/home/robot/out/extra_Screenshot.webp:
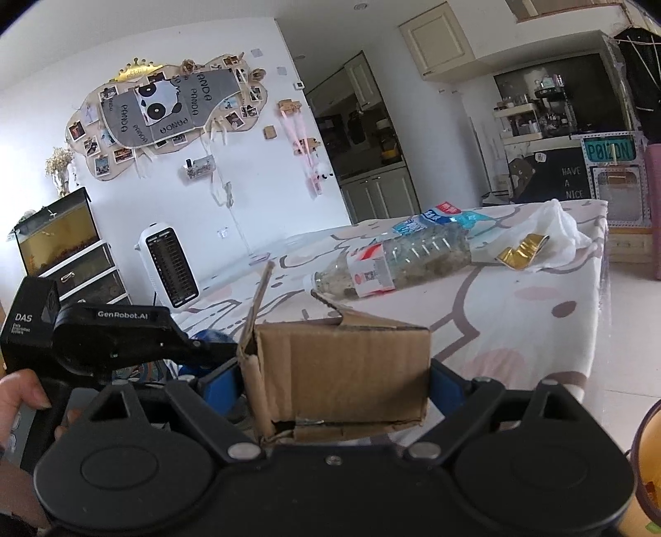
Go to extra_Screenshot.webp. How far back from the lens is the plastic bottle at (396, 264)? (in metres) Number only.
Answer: 0.375
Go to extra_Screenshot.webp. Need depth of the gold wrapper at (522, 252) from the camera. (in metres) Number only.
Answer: 0.311
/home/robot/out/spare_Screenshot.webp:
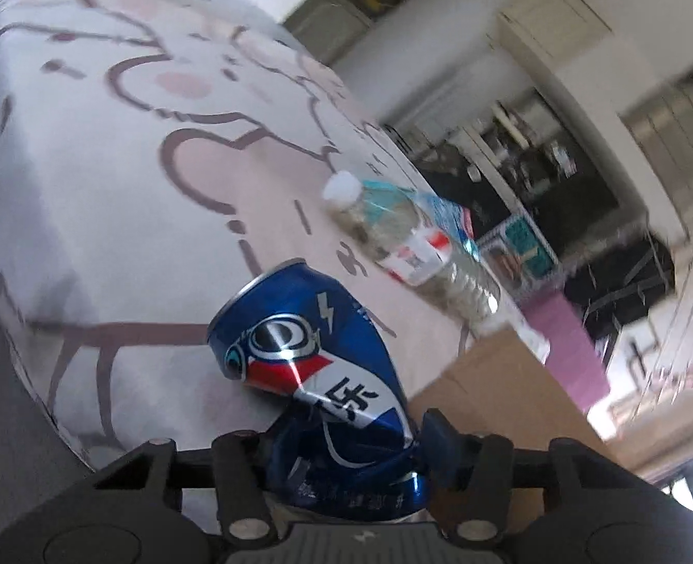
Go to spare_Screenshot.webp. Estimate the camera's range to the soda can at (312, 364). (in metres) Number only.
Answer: 0.124
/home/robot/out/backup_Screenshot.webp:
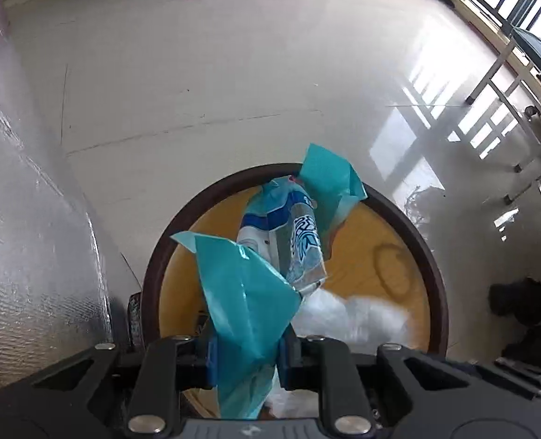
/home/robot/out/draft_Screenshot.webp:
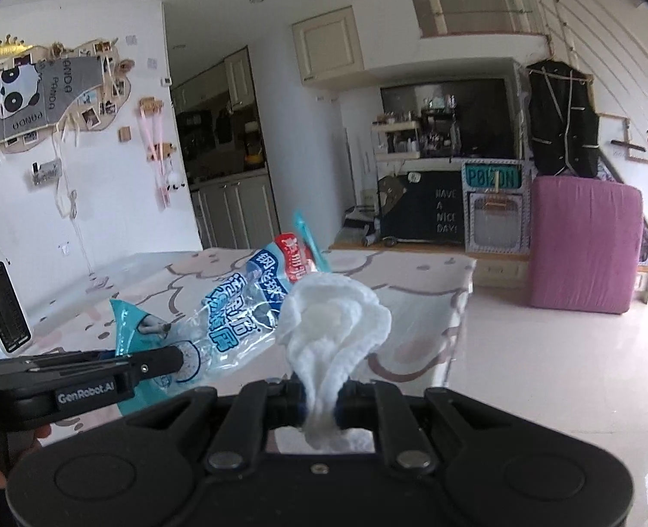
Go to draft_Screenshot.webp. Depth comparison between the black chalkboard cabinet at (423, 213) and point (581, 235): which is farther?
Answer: black chalkboard cabinet at (423, 213)
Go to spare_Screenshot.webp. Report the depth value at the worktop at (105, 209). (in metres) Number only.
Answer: 0.164
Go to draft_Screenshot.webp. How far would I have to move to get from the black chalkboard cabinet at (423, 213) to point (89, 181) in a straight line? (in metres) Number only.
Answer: 1.923
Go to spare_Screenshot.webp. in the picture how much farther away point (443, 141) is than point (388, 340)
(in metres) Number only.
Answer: 1.852
